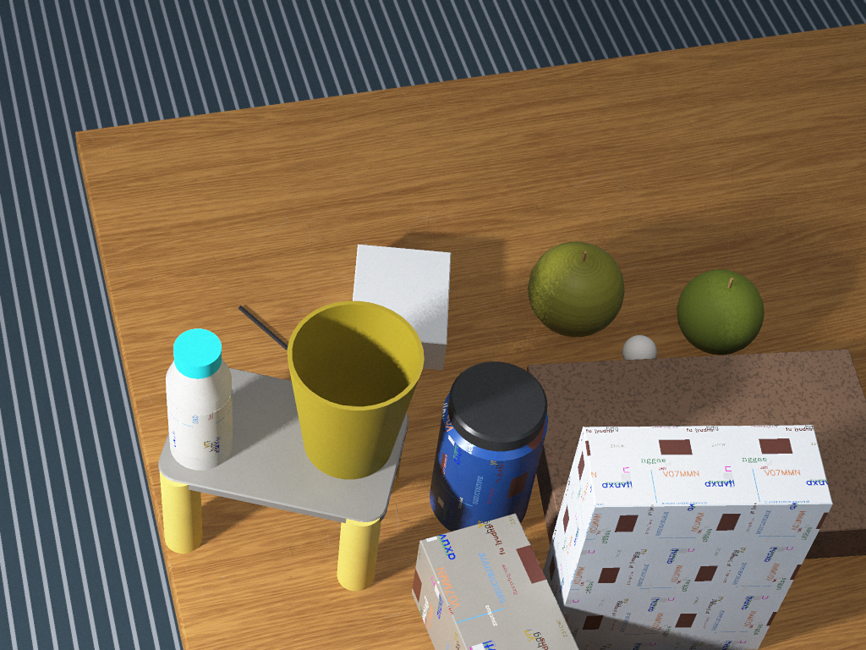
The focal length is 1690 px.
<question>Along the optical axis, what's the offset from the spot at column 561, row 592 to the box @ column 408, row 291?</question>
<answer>7.5 in</answer>
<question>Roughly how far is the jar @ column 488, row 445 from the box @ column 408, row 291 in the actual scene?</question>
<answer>8.8 in</answer>
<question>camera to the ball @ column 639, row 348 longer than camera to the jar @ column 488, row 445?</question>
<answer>yes</answer>
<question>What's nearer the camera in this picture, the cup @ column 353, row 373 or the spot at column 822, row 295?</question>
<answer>the cup @ column 353, row 373</answer>
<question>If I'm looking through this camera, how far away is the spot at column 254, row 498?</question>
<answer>44.3 in</answer>
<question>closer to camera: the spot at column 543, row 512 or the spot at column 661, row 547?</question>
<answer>the spot at column 661, row 547</answer>
